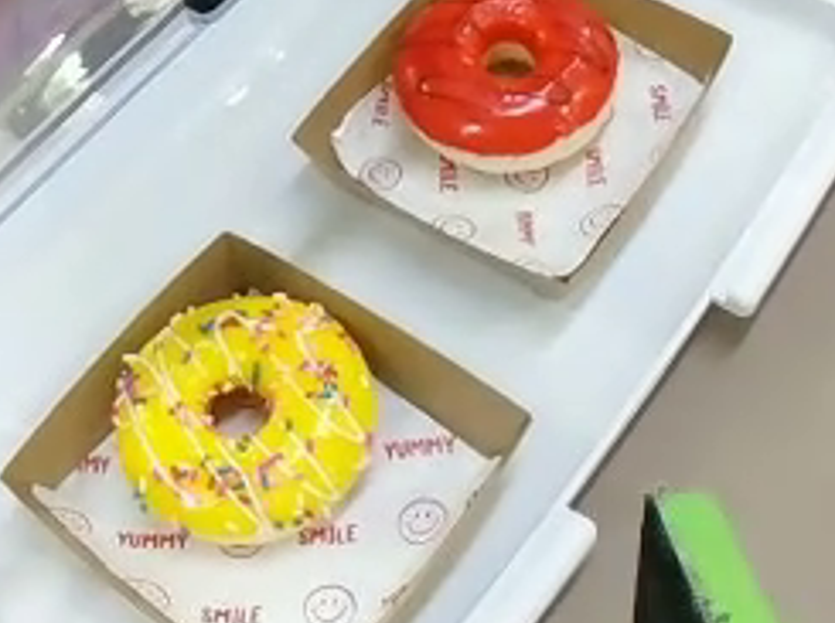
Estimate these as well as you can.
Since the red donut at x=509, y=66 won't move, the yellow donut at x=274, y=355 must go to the right in the image to meet it.
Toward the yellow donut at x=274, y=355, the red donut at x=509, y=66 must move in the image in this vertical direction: down.
